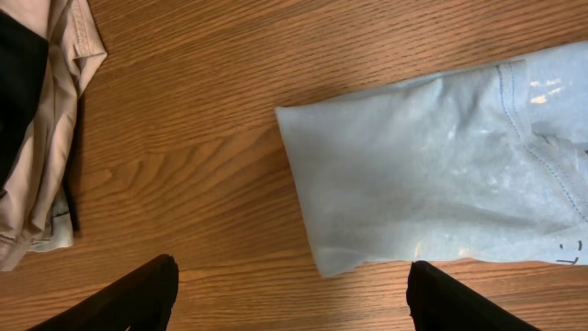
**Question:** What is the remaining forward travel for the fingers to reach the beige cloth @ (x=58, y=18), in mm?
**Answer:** 218 mm

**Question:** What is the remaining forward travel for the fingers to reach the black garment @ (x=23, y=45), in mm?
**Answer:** 178 mm

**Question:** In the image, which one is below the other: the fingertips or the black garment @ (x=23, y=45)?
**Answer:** the fingertips

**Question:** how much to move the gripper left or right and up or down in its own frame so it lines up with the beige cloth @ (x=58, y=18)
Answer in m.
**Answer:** left: 0.21 m and up: 0.07 m

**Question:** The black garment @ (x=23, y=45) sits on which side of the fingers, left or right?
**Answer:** left

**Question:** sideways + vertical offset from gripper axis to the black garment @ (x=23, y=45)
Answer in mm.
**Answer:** left: 213 mm and up: 55 mm

